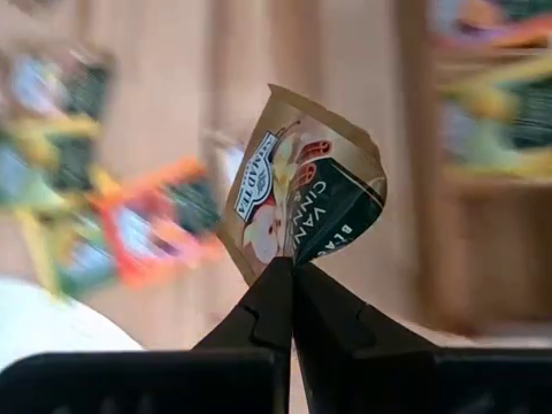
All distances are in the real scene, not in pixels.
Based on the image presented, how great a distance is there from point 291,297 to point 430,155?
0.20 m

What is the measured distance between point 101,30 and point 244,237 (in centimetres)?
23.4

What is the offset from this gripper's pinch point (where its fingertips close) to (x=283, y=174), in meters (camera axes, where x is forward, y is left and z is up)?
(0.011, 0.003, 0.029)

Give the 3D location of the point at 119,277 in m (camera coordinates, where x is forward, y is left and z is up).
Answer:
(0.237, 0.102, -0.046)

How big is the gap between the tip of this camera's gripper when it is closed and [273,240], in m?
0.01

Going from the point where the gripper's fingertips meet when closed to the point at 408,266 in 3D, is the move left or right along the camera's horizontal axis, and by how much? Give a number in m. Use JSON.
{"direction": "right", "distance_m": 0.080}

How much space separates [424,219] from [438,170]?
0.109 ft

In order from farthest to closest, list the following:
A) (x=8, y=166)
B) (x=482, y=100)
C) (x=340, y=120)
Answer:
(x=8, y=166) > (x=482, y=100) > (x=340, y=120)

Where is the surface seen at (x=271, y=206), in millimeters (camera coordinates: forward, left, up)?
(122, 1, 0)

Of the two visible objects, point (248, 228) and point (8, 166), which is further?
point (8, 166)

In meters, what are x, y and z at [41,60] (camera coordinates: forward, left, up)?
(0.266, 0.174, 0.109)

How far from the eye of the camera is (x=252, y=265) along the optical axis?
0.13 metres

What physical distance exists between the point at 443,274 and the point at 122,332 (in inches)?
8.19

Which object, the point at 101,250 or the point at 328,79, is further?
the point at 328,79

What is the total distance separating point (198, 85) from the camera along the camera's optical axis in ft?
0.87

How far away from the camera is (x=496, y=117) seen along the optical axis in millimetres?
216

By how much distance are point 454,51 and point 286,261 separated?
202mm

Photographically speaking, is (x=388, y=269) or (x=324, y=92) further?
(x=324, y=92)

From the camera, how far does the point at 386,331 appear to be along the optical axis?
6.4 centimetres

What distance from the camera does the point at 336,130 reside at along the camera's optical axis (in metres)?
0.11

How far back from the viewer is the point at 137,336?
0.23m

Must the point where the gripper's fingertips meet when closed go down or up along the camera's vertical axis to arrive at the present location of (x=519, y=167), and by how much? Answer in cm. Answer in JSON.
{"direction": "up", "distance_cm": 4.0}

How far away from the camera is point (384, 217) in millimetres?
252

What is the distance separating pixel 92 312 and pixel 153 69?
0.570 ft

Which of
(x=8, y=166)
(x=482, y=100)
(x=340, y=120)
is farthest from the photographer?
(x=8, y=166)

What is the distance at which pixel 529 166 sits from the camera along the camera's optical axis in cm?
20.0

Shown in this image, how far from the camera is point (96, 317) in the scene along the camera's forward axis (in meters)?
0.23
